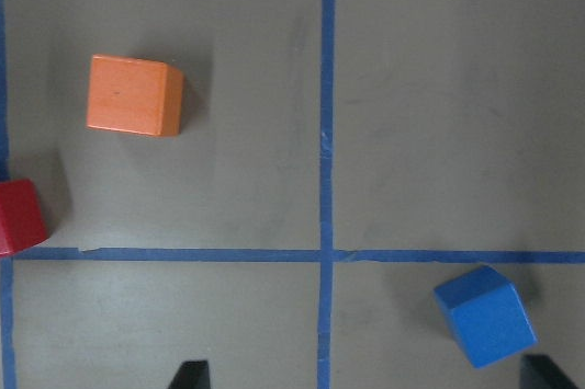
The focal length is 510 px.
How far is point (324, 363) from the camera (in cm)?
40.9
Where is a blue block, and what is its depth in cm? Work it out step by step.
Position in the image: (481, 305)
Endpoints: (467, 274), (503, 357)
Span in pixels = √((503 − 467)² + (357 − 274)²) = 90 px
Actual span ≈ 6.6 cm
Distance from the camera = focal length × actual span ÷ span in pixels = 510 × 6.6 ÷ 90 = 37.4 cm
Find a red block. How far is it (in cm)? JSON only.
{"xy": [8, 226], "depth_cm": 34.6}
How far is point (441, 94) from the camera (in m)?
0.39
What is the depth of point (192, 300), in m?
0.40
